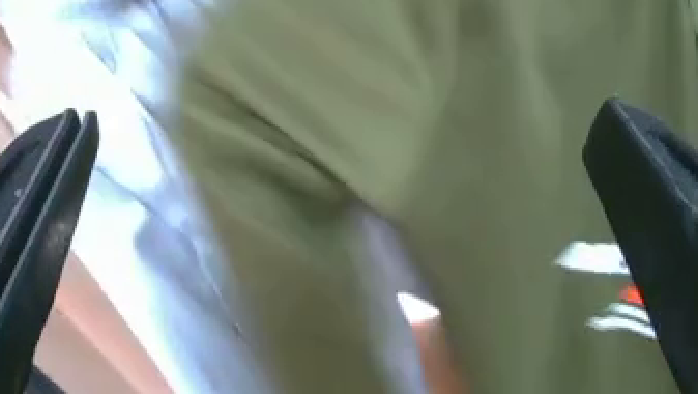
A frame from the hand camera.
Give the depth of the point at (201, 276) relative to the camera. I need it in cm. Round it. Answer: It's about 39 cm away.
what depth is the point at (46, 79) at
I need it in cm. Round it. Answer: 31 cm, roughly.
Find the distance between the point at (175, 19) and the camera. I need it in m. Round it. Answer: I'd say 0.40 m.
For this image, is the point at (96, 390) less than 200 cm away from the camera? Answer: yes
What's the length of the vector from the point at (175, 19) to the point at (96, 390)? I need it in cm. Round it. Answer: It's about 75 cm.
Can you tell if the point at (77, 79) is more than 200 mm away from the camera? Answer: yes
